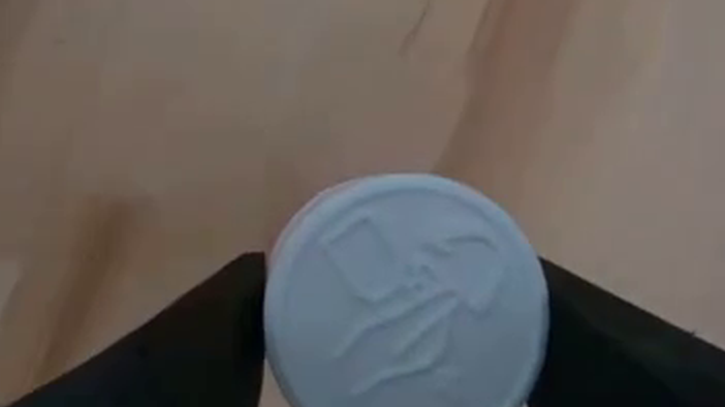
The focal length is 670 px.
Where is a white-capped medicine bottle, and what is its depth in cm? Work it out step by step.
Location: (403, 321)
Endpoints: (265, 319), (548, 319)
Apparent size = 548 - 265 = 283 px
Real size: about 3.7 cm
Distance = focal length * real size / apparent size = 670 * 3.7 / 283 = 8.8 cm
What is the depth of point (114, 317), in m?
0.177
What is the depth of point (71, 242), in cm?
17.5
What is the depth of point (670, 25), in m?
0.197
